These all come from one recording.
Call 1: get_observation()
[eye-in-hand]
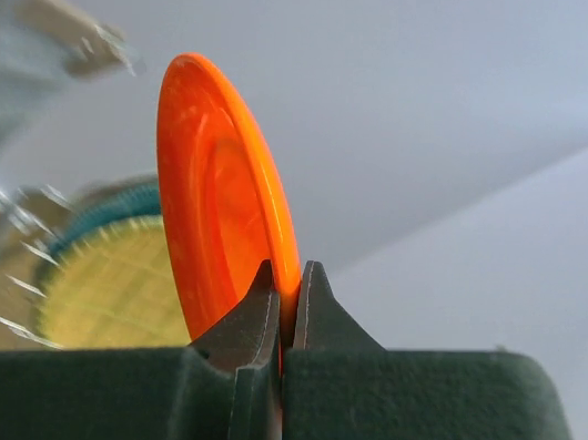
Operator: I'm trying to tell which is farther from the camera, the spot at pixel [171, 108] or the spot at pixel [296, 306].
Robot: spot at pixel [171, 108]
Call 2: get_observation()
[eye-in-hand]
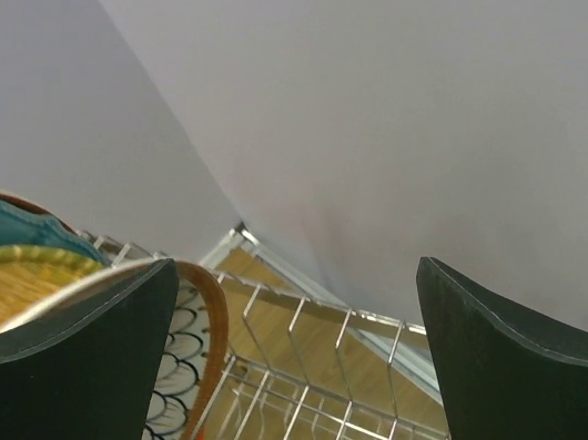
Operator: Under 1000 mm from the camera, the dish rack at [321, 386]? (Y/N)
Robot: Y.
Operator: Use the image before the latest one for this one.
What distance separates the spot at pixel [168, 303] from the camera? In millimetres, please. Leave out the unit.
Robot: 400
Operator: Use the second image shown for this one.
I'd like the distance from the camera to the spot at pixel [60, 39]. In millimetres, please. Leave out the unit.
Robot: 511
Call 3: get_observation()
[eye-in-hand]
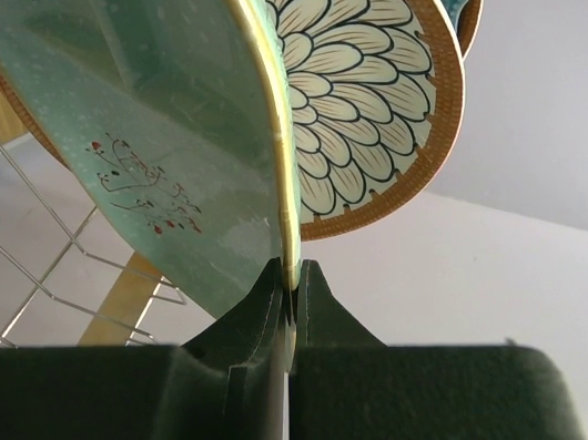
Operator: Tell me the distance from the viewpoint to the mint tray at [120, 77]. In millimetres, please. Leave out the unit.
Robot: 145
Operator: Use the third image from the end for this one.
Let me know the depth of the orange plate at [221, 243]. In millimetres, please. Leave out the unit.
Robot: 217
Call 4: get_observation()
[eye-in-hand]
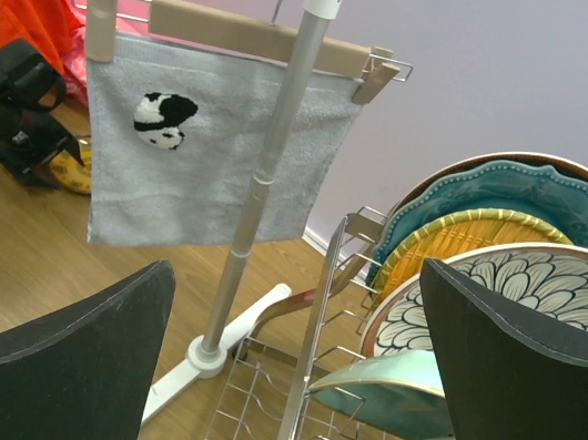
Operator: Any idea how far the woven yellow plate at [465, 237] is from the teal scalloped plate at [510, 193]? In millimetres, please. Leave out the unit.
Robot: 48
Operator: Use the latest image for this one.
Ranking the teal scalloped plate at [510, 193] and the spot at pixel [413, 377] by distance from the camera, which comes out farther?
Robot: teal scalloped plate at [510, 193]
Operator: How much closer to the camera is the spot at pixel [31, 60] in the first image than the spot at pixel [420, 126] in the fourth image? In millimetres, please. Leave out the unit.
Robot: 361
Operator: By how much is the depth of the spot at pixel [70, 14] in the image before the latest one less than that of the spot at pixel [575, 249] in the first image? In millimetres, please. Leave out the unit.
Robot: 374
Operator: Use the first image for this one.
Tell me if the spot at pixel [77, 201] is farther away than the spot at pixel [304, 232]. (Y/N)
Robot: N.
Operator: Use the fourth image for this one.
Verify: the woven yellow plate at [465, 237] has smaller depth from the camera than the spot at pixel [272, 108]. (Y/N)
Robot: Y.
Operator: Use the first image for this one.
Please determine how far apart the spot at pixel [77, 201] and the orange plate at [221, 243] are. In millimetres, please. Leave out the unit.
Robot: 243
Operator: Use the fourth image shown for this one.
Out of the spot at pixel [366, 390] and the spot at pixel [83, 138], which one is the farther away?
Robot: spot at pixel [83, 138]
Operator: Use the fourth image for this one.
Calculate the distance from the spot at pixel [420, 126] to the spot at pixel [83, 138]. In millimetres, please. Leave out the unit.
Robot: 562
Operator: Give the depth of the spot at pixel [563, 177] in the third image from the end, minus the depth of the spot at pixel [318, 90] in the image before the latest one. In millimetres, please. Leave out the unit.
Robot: 41
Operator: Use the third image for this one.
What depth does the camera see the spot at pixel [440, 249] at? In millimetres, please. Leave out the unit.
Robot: 552
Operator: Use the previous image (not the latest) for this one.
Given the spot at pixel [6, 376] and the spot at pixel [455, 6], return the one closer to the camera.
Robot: spot at pixel [6, 376]
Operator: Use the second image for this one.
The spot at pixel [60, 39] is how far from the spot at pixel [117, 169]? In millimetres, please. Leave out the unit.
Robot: 186
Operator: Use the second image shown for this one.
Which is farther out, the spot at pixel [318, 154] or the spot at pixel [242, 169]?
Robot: spot at pixel [242, 169]
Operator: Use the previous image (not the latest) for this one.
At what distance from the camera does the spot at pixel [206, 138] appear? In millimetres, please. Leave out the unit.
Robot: 142
